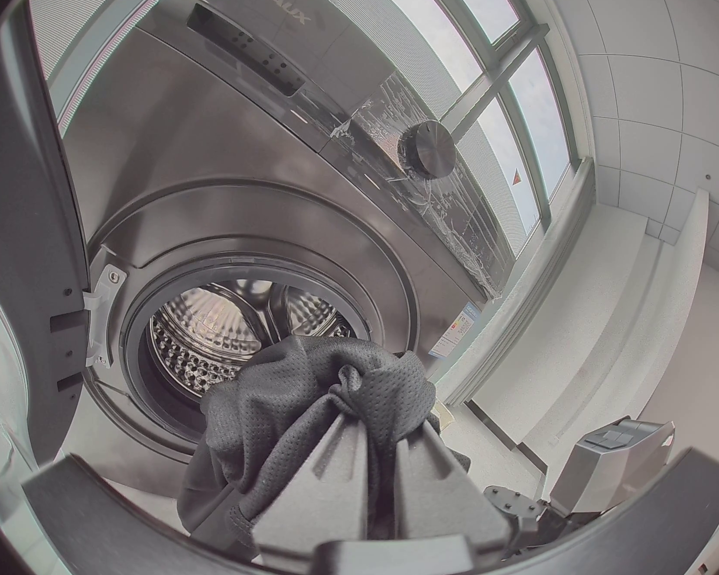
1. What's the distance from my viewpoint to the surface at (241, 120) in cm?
13.6 centimeters
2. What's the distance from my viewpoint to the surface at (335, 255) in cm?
23.1 centimeters
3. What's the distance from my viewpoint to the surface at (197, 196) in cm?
15.4 centimeters
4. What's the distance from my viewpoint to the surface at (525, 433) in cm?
156.2 centimeters
